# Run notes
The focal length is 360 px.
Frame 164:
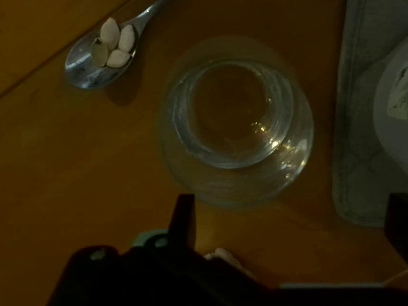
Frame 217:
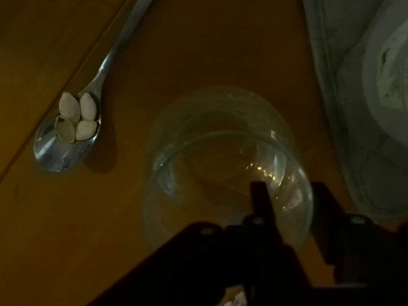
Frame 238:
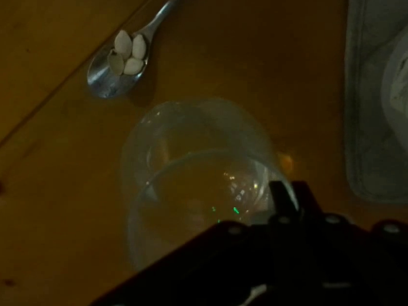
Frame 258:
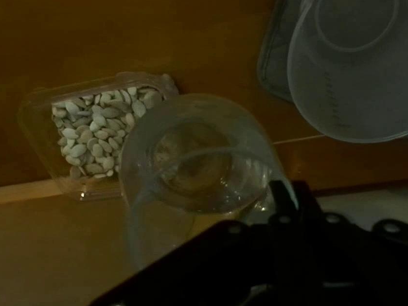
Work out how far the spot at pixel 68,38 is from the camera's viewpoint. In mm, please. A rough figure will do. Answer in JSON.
{"value_mm": 411}
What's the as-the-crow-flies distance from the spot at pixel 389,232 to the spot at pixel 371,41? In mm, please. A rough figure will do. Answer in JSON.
{"value_mm": 287}
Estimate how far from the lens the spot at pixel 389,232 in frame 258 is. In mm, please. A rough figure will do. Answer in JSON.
{"value_mm": 114}
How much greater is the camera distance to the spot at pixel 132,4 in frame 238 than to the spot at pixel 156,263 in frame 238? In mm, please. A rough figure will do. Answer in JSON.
{"value_mm": 156}
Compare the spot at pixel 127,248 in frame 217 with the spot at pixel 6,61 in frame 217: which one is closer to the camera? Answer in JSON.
{"value": "spot at pixel 6,61 in frame 217"}
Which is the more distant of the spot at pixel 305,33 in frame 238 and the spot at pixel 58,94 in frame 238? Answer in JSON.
{"value": "spot at pixel 58,94 in frame 238"}
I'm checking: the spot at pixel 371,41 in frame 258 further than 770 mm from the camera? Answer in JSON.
{"value": false}
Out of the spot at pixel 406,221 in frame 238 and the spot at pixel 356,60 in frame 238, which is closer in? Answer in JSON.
{"value": "spot at pixel 356,60 in frame 238"}
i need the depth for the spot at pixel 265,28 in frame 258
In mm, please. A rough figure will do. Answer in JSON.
{"value_mm": 363}
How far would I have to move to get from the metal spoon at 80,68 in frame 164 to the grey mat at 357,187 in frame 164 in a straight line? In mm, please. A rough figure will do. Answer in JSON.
{"value_mm": 224}
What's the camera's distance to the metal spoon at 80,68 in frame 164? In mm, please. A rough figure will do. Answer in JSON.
{"value_mm": 246}
